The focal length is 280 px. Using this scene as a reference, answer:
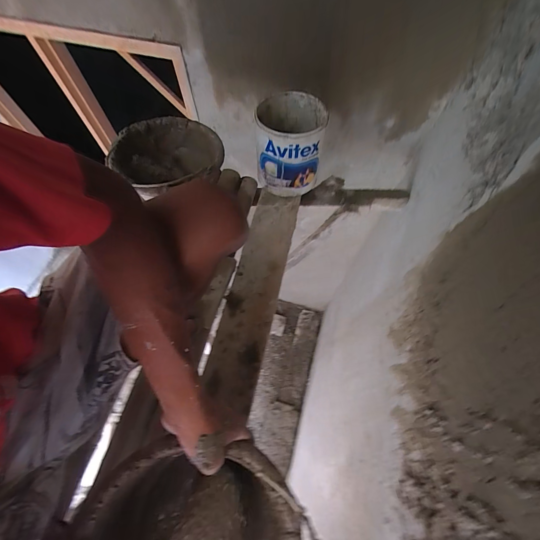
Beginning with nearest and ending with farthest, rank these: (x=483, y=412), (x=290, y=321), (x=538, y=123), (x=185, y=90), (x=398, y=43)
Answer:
(x=483, y=412)
(x=538, y=123)
(x=398, y=43)
(x=185, y=90)
(x=290, y=321)

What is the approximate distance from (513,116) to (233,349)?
0.664 m

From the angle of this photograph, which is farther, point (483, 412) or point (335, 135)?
point (335, 135)

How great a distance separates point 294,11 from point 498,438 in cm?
84.1

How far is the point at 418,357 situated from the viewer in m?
0.549

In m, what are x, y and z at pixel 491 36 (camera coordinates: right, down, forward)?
(0.504, -0.534, 0.634)

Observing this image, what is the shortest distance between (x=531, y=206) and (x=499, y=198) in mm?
79

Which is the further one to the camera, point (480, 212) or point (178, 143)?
point (178, 143)

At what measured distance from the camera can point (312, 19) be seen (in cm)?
64.7

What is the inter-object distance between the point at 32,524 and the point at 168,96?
4.304 feet

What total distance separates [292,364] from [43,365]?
239.0 centimetres

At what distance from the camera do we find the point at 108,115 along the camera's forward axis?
1.402 metres

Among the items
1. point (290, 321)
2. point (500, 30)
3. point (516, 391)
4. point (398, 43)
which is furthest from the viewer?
point (290, 321)

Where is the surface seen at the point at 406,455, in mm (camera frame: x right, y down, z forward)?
(243, 330, 499)

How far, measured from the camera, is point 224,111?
1041 mm

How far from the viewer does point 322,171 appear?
3.546 feet

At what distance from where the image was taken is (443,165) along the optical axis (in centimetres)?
69.7

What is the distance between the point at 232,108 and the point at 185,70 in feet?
0.627

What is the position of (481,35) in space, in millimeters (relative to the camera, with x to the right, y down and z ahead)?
(499, -554, 655)

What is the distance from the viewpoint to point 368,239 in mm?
1347

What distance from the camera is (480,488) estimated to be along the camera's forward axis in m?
0.319

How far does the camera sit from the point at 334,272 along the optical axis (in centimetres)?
192.2

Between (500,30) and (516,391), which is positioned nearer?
(516,391)
